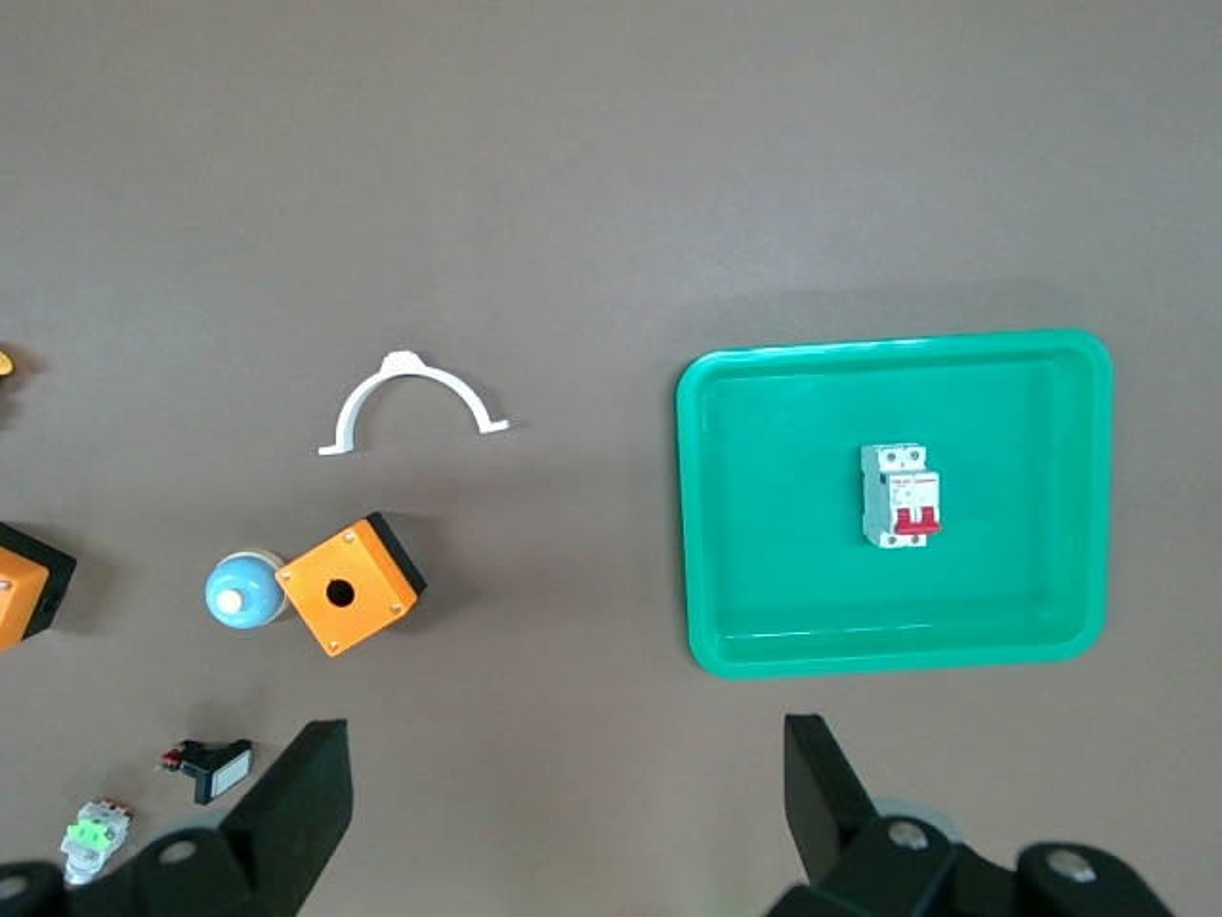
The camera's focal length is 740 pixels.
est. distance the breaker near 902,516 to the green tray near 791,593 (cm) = 12.3
